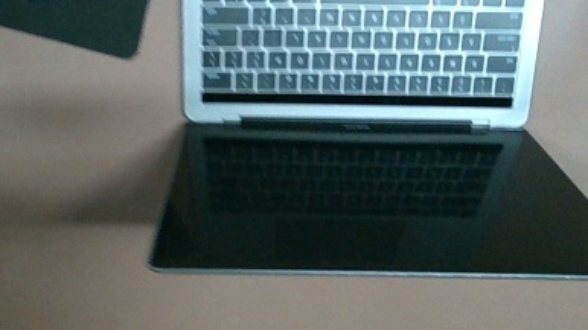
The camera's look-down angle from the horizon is 73°.
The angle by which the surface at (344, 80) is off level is 0°.
